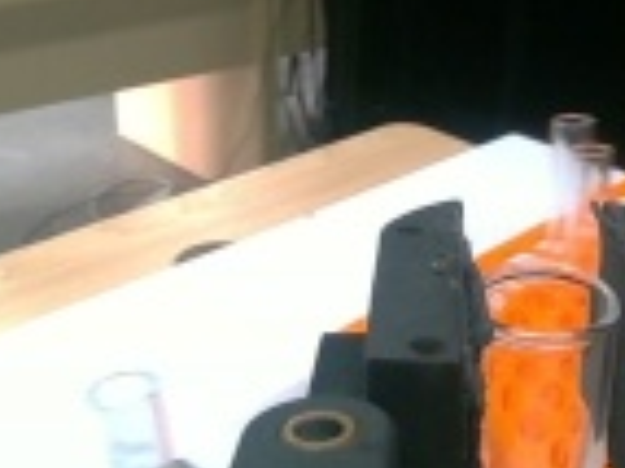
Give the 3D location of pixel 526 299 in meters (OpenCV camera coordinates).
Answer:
(0.022, 0.007, 0.096)

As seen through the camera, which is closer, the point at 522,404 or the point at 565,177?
the point at 522,404

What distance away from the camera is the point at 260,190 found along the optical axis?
61.6 centimetres

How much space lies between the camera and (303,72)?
73.58 inches

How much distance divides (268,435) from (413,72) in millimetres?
1506

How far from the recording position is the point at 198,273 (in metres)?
0.48

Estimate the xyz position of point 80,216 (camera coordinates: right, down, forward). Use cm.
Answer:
(-46.9, -3.4, 204.0)

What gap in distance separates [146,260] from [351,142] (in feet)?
0.71

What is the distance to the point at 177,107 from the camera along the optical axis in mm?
2212

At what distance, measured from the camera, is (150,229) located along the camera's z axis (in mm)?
565

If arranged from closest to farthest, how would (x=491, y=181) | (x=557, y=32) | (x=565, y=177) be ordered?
1. (x=565, y=177)
2. (x=491, y=181)
3. (x=557, y=32)

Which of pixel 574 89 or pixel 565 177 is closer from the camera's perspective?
pixel 565 177

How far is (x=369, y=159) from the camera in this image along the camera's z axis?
2.177 ft

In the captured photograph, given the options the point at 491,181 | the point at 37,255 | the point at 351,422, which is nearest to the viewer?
the point at 351,422

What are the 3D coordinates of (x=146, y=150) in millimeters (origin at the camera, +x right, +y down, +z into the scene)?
(-392, -200, 2384)

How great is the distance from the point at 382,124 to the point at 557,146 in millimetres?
1231

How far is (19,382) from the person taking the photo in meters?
0.40

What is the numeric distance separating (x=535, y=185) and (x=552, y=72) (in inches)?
33.81

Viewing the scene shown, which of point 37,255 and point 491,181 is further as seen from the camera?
point 491,181

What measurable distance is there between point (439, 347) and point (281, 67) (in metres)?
1.88

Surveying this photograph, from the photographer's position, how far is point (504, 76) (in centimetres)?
145.5

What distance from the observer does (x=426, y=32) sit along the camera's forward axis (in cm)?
151.2

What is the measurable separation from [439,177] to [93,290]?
0.22 m
